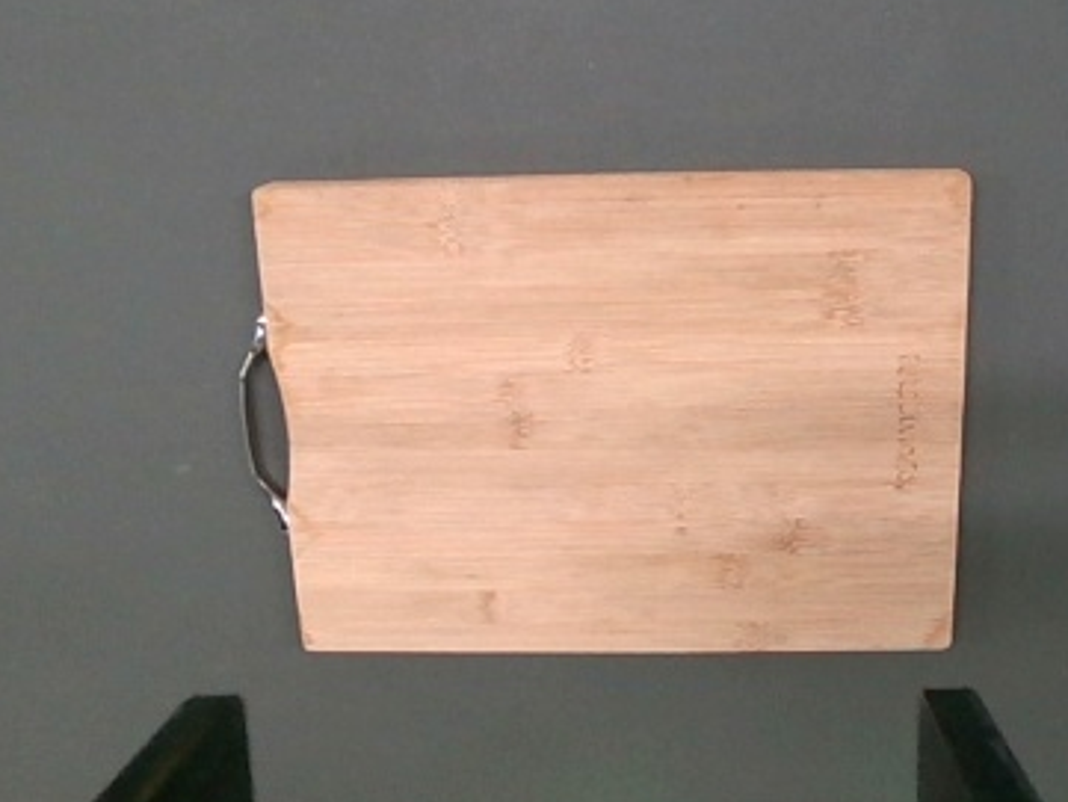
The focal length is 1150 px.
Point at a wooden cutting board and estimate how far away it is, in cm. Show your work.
Pixel: (602, 409)
Edge pixels: (285, 411), (962, 411)
Size in pixels = 962 - 285 = 677 px
Actual size ≈ 32.7 cm
Depth = focal length · actual size / size in pixels = 1150 · 32.7 / 677 = 55.5 cm
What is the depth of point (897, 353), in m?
0.54
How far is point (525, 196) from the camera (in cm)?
52.8
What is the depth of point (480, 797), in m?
0.61
